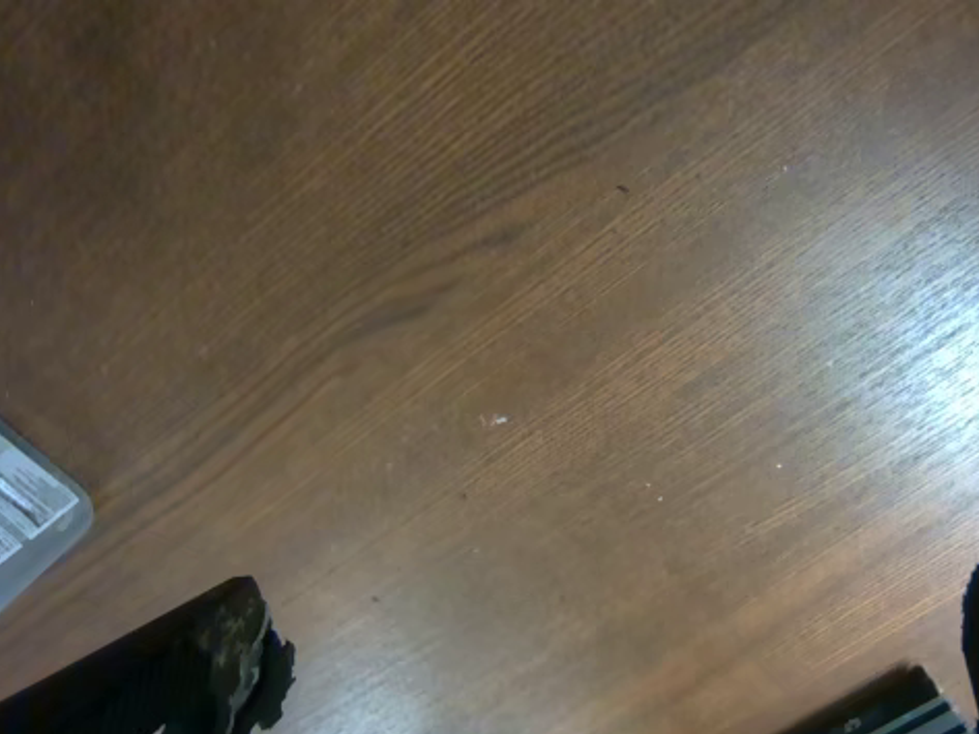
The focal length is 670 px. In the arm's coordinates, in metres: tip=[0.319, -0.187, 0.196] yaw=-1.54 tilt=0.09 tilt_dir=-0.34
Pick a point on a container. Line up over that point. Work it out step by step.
Container: at (13, 513)
Going straight down, the gripper lands at: (576, 291)
Offset right in the picture: about -0.237 m
Offset up in the picture: about -0.087 m
Picture right, in the arm's axes = (cos(yaw), sin(yaw)) = (cos(-1.54), sin(-1.54)) = (0.031, -1.000)
Picture up, in the arm's axes = (-sin(yaw), cos(yaw)) = (1.000, 0.031)
Move = offset right * picture right + offset up * picture up = -0.237 * (0.031, -1.000) + (-0.087) * (1.000, 0.031) = (-0.094, 0.234) m
Target = tip + move = (0.319, -0.187) + (-0.094, 0.234) = (0.225, 0.047) m
Distance to move = sqrt((-0.094)^2 + 0.234^2) = 0.252 m
Lined up before moving (within 0.02 m)? 0.252 >= 0.02, so no
